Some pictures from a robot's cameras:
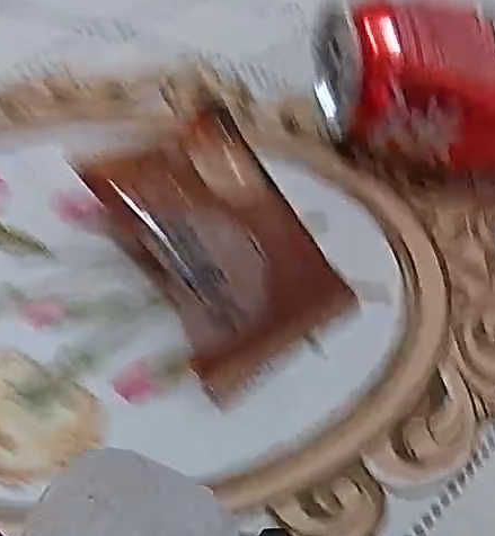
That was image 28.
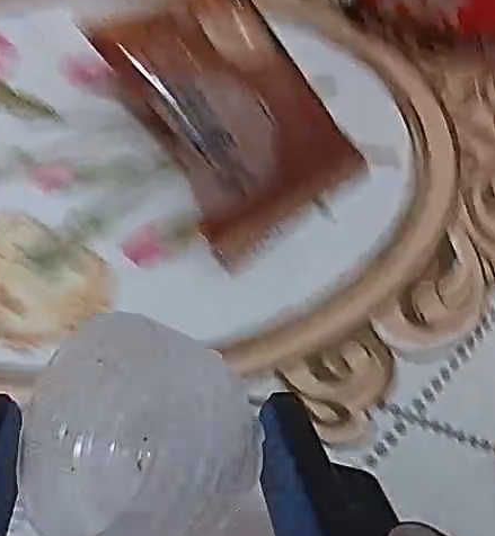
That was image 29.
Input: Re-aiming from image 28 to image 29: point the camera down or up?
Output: down
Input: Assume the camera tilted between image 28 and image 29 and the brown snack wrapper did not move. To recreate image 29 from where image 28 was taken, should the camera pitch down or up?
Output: down
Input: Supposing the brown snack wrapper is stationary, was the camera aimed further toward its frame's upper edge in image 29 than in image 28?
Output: no
